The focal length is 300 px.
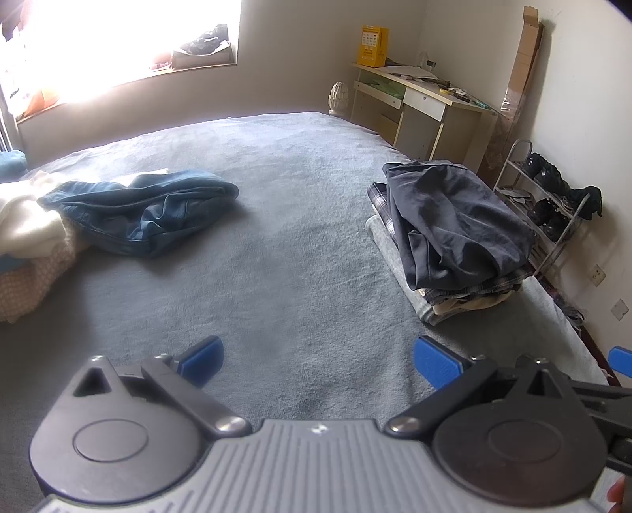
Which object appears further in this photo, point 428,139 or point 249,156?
point 428,139

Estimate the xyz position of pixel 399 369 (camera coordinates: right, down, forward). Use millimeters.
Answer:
(112, 127, 379)

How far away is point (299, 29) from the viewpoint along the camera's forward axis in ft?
4.335

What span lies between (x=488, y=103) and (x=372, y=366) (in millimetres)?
1727

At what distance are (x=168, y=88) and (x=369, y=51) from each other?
46.26 inches

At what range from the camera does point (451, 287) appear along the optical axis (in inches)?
13.99

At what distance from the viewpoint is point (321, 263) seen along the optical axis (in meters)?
0.495

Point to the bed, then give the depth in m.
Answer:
(284, 221), 0.562 m

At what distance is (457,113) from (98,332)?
1.539 metres

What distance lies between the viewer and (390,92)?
1.409 metres

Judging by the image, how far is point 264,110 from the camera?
161.4cm

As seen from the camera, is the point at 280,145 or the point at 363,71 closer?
the point at 280,145

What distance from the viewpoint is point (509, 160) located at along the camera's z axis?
116.4 cm

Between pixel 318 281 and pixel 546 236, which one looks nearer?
pixel 318 281

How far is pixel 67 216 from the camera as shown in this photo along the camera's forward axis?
0.390 m

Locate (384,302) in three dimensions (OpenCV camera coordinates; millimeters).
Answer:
(104, 41, 453)

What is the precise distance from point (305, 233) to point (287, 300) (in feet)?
0.518

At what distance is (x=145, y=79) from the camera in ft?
3.797
